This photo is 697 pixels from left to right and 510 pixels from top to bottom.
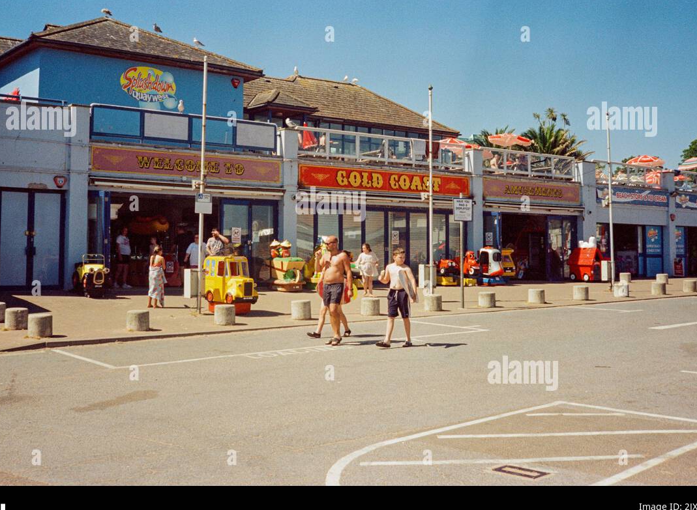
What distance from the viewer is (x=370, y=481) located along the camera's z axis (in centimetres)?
530

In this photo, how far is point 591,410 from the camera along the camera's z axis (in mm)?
7975

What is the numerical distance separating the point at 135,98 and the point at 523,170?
18.8 m

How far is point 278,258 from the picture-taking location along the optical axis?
24.8m

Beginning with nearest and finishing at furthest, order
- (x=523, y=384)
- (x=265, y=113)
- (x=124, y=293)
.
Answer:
(x=523, y=384)
(x=124, y=293)
(x=265, y=113)

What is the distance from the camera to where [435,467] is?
5.70 m

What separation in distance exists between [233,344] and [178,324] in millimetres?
2840

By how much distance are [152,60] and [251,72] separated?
414cm

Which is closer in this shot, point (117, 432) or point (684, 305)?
point (117, 432)

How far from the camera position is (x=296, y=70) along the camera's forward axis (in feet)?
132

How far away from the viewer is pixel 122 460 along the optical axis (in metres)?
5.88

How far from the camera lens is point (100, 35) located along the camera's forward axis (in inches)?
1064

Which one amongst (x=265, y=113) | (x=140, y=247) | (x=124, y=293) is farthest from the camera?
(x=265, y=113)

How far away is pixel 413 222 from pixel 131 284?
1238 centimetres

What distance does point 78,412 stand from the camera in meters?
7.81

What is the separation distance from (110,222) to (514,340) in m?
15.0

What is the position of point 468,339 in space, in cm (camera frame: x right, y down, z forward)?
(240, 170, 1416)

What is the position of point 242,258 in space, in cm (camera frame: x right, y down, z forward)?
(-276, 10, 1824)

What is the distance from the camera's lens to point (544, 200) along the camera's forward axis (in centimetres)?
3517

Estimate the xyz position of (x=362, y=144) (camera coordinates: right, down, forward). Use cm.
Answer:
(61, -471, 2960)

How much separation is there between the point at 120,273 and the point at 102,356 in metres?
10.8

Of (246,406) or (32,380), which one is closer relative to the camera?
(246,406)

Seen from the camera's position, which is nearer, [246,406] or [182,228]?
[246,406]
